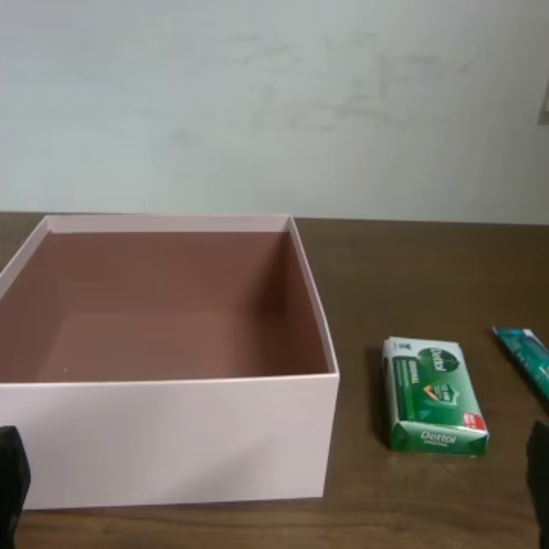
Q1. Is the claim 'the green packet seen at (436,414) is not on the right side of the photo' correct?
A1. no

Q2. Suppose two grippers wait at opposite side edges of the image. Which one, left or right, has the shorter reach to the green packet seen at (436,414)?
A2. right

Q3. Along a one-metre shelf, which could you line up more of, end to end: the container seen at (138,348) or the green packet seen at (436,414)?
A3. the green packet

